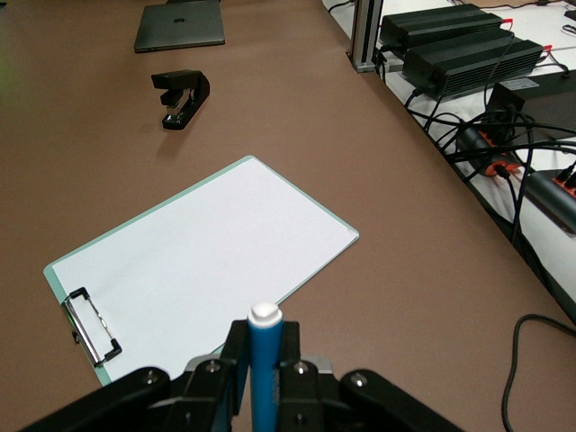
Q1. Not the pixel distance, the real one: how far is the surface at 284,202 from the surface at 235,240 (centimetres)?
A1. 8.9 cm.

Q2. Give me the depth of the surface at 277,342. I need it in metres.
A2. 0.155 m.

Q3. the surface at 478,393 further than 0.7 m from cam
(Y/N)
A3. N.

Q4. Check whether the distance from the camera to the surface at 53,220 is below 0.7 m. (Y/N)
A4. Y.

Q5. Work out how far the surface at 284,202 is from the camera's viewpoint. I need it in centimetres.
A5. 47.0 cm.

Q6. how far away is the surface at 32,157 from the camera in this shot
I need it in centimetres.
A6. 54.6 cm.

